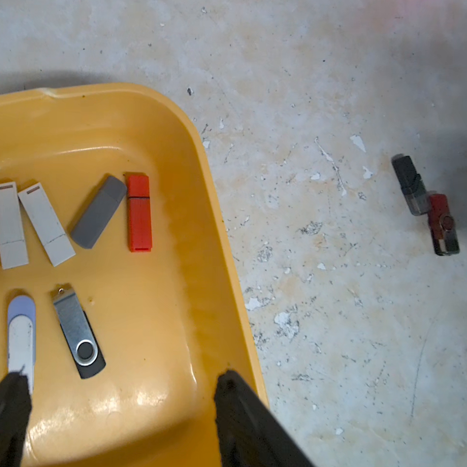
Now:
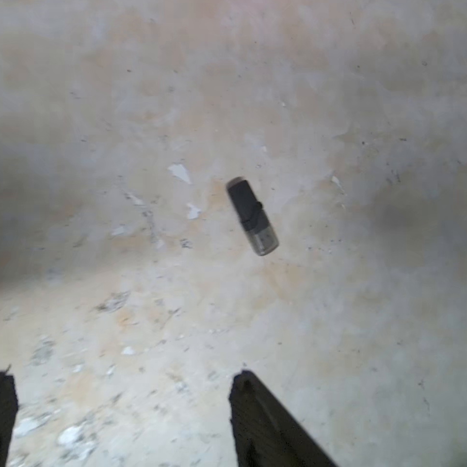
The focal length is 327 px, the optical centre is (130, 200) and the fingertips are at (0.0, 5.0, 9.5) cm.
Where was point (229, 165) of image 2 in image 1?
[393, 143]
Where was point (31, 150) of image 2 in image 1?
[259, 107]
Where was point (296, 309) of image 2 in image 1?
[440, 263]
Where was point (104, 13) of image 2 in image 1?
[307, 16]
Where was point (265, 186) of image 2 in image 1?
[419, 164]
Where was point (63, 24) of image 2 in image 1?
[280, 19]
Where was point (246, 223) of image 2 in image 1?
[406, 189]
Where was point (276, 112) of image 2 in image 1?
[427, 110]
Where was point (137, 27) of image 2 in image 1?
[330, 30]
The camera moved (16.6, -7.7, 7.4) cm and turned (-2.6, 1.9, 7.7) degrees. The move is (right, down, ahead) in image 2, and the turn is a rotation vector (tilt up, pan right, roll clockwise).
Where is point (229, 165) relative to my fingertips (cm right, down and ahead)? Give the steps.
Same point in image 1: (393, 143)
Lens distortion: small
Corrected for the turn = (393, 143) rotated by (2.6, -1.9, -7.7) degrees = (368, 96)
Disparity in x = 368 − 229 = 139 px
Pixels from centre = 368 − 130 = 238 px
Depth = (focal length × move right − pixels from centre × move ahead) / disparity = (327 × 16.6 − 238 × 7.4) / 139 = (5428.2 − 1761.2) / 139 = 3667 / 139 = 26.4 cm
Right of the camera = (x − centre x) × depth / focal length = (229 − 130) × 26.4 / 327 = 8.0 cm
Down from the camera = (y − centre y) × depth / focal length = (165 − 200) × 26.4 / 327 = -2.8 cm
Offset = (right, down, depth) − fingertips = (8.0, -2.8, 26.4) − (0.0, 5.0, 9.5) = (8.0, -7.8, 16.9) cm
Would closing now pinch that exact spot? no
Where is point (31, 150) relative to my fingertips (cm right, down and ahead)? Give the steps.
Same point in image 1: (259, 107)
Lens distortion: small
Corrected for the turn = (259, 107) rotated by (2.6, -1.9, -7.7) degrees = (234, 76)
Disparity in x = 234 − 31 = 203 px
Pixels from centre = 234 − 130 = 104 px
Depth = (focal length × move right − pixels from centre × move ahead) / disparity = (327 × 16.6 − 104 × 7.4) / 203 = (5428.2 − 769.6) / 203 = 4658.6 / 203 = 22.9 cm
Right of the camera ≈ -7.0 cm
Down from the camera ≈ -3.3 cm
Offset = (right, down, depth) − fingertips = (-7.0, -3.3, 22.9) − (0.0, 5.0, 9.5) = (-7.0, -8.3, 13.4) cm
Would closing now pinch that exact spot? no
